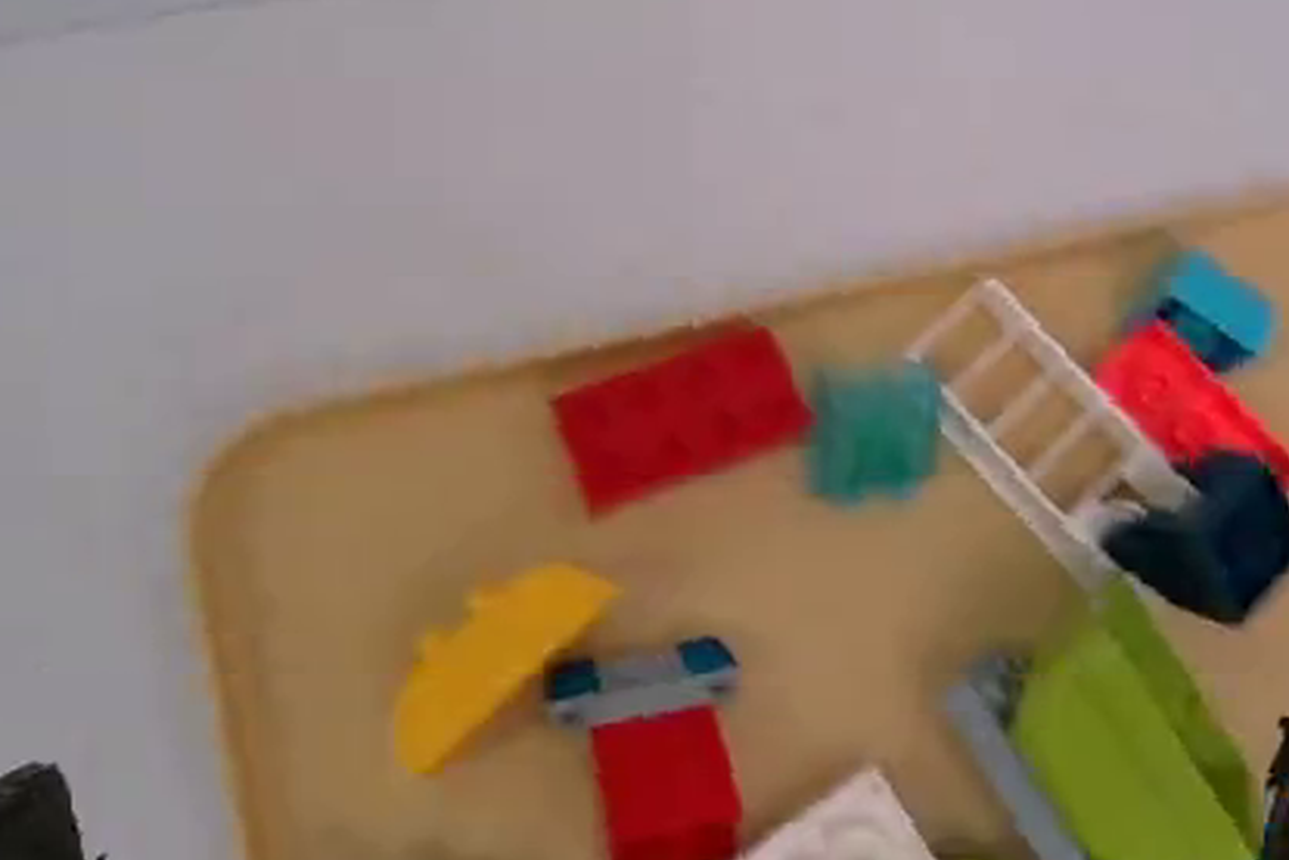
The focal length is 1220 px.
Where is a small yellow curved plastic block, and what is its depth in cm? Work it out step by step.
Pixel: (523, 622)
Opposite edges: (395, 736), (575, 569)
Span in pixels = sqrt((575 - 395)^2 + (736 - 569)^2) = 246 px
Real span ≈ 5.7 cm
Distance from the camera = focal length * real span / span in pixels = 1220 * 5.7 / 246 = 28.3 cm
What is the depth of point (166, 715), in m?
0.306
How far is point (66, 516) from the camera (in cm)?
31.7
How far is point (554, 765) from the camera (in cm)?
31.2
